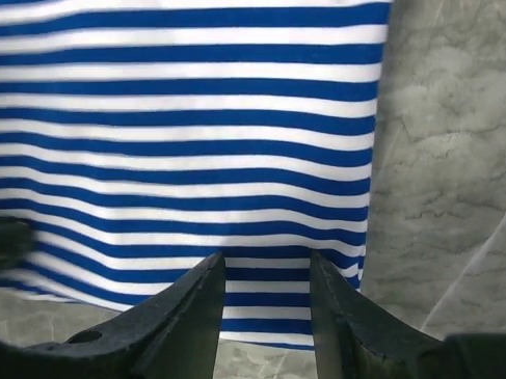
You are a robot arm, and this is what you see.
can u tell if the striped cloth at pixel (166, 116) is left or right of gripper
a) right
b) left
b
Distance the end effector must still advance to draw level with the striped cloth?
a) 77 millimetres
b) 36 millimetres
b
